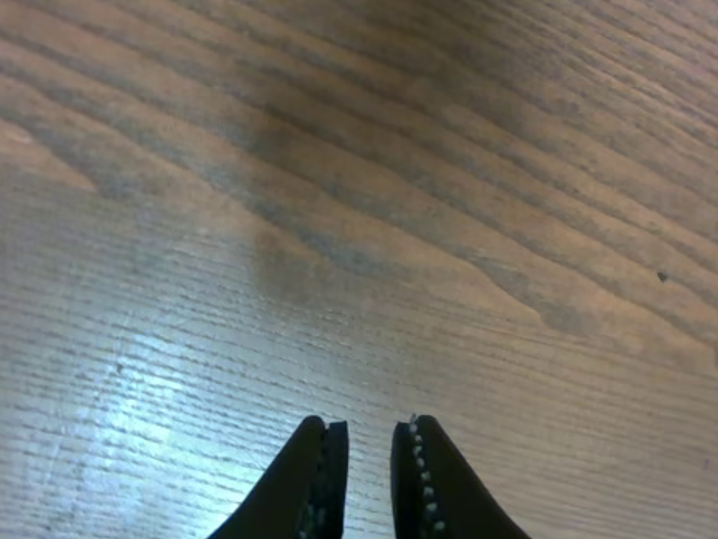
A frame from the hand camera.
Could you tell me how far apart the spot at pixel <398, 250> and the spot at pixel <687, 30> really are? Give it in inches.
The distance separating the spot at pixel <398, 250> and the spot at pixel <687, 30> is roughly 5.4 in.

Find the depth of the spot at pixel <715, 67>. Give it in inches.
The range from the camera to the spot at pixel <715, 67> is 7.3 in.

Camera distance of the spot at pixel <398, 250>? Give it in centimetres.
In camera coordinates, the spot at pixel <398, 250> has a depth of 17.6 cm.

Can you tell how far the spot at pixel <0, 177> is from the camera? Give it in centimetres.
The distance from the camera to the spot at pixel <0, 177> is 15.4 cm.

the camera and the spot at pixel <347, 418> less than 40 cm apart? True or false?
true

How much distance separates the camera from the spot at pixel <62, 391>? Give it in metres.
From where the picture was taken, the spot at pixel <62, 391> is about 0.164 m away.

